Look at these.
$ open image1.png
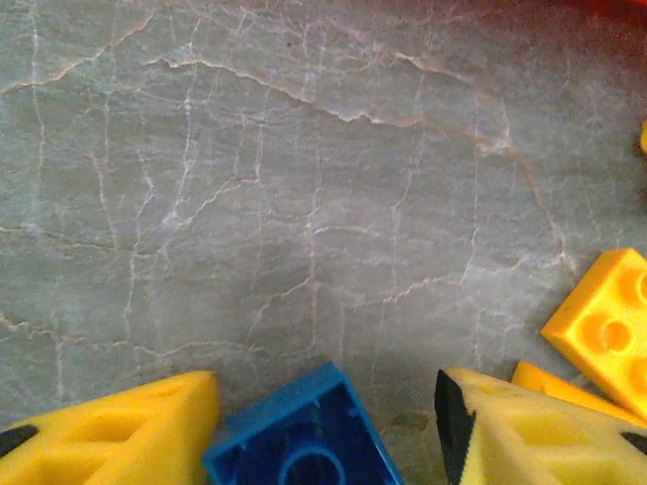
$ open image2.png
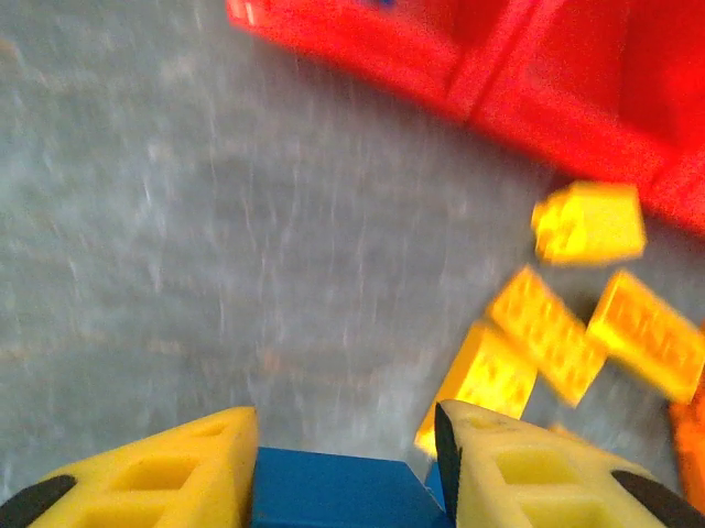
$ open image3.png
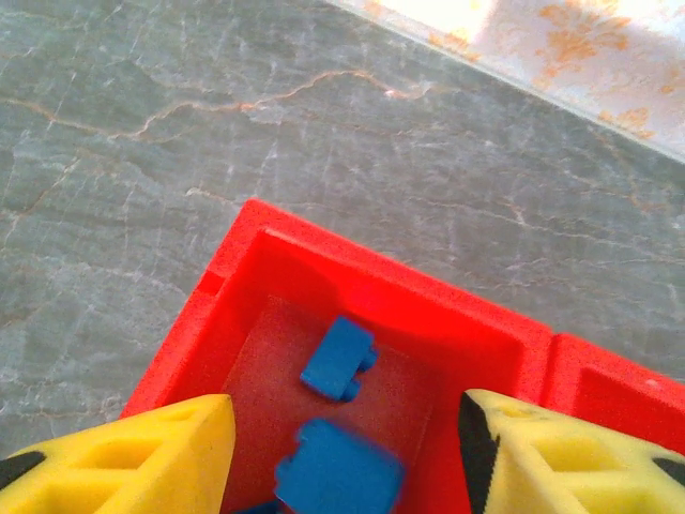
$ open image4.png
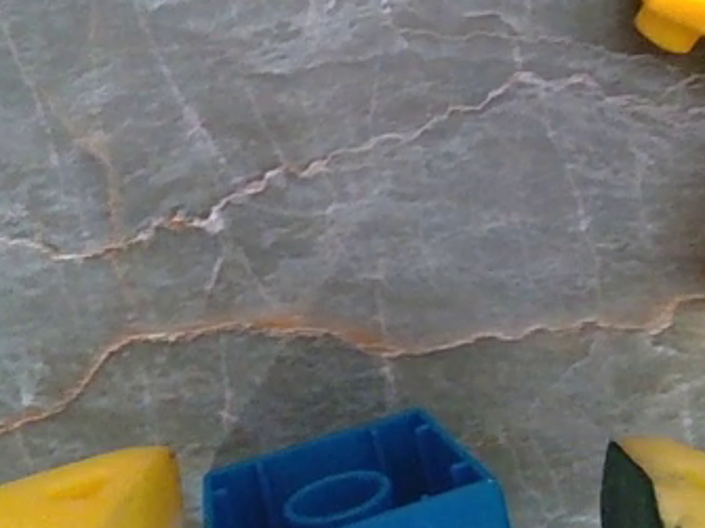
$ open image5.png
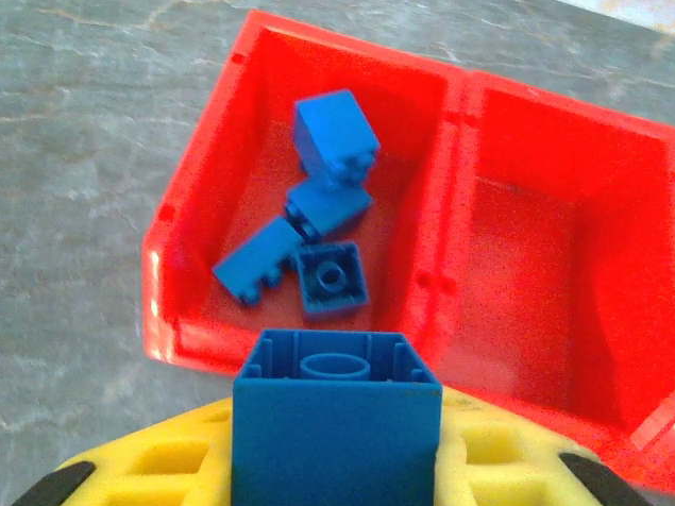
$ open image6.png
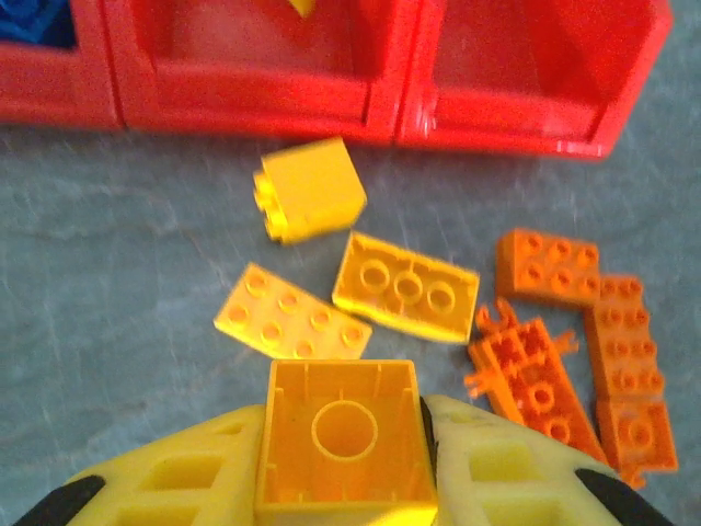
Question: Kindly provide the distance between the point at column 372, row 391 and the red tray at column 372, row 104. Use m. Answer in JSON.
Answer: {"result_m": 0.142}

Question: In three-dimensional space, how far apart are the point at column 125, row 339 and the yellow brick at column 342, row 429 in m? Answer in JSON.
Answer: {"result_m": 0.137}

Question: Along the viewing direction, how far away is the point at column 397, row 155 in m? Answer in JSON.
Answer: {"result_m": 0.238}

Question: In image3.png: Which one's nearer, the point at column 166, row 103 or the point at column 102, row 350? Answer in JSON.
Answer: {"result": "point at column 102, row 350"}

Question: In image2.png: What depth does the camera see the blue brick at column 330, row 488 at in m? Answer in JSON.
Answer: {"result_m": 0.086}

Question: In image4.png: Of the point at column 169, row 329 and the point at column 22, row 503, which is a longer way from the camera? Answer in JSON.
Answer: {"result": "point at column 169, row 329"}

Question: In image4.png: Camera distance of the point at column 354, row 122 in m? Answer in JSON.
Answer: {"result_m": 0.115}

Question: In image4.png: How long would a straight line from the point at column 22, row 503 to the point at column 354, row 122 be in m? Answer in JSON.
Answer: {"result_m": 0.063}

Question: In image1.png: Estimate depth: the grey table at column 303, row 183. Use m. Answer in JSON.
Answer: {"result_m": 0.108}

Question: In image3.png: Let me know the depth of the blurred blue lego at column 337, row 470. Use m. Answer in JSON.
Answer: {"result_m": 0.148}

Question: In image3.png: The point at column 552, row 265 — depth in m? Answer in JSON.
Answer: {"result_m": 0.248}

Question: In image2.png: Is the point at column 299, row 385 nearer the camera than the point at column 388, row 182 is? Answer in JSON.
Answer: {"result": true}

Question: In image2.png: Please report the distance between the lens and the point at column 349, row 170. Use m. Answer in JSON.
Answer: {"result_m": 0.217}

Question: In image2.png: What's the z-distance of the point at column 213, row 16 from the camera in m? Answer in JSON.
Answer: {"result_m": 0.216}

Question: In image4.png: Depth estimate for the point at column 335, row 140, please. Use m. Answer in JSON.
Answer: {"result_m": 0.115}

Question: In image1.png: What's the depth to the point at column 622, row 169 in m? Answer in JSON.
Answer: {"result_m": 0.118}

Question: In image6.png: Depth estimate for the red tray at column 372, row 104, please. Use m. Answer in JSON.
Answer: {"result_m": 0.193}

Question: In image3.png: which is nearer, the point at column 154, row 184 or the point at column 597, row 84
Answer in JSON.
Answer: {"result": "point at column 154, row 184"}

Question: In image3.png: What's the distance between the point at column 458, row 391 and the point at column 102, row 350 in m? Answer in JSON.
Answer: {"result_m": 0.169}

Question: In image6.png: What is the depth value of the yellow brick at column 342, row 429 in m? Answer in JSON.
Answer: {"result_m": 0.085}

